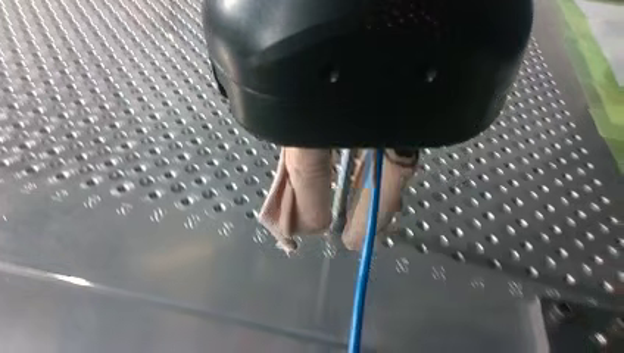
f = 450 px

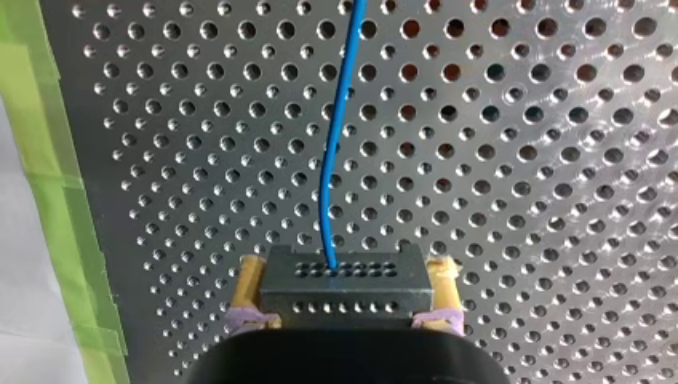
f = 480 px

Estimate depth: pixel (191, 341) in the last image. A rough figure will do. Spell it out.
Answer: Thirty-five centimetres
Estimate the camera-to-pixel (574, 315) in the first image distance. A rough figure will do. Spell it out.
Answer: Twenty-two centimetres
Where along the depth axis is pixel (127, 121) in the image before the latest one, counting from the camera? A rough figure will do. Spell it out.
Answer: Thirty-three centimetres
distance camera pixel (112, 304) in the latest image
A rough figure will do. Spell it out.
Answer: Thirty-five centimetres
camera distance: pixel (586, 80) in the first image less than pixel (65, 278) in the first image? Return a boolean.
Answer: False
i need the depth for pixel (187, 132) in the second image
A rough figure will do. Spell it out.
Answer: Twenty-seven centimetres
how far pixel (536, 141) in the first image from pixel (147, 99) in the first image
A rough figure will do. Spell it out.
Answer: Thirty-one centimetres
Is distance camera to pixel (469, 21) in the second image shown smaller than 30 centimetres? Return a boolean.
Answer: True
